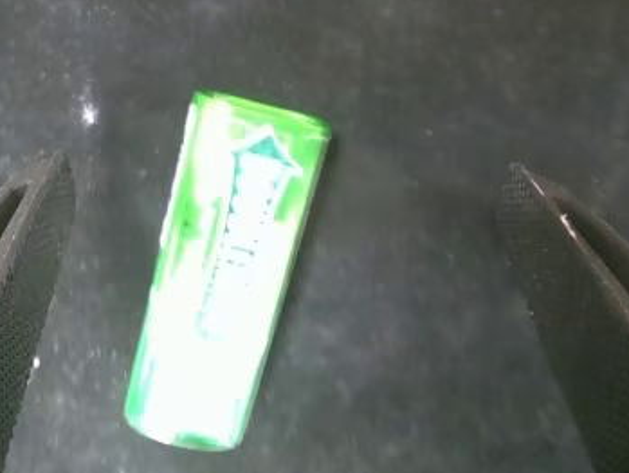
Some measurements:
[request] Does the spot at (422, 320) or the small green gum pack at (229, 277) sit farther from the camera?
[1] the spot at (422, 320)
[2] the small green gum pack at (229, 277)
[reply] 1
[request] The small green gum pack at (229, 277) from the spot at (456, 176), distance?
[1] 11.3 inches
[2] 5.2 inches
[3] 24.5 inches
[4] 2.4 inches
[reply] 4
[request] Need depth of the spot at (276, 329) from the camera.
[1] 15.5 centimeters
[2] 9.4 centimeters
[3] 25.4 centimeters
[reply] 1
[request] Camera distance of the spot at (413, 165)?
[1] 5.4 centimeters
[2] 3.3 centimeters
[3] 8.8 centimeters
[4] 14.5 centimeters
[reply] 4
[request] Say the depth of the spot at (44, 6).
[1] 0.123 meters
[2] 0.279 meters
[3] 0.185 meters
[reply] 1
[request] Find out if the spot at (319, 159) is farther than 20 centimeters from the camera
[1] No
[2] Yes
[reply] 1
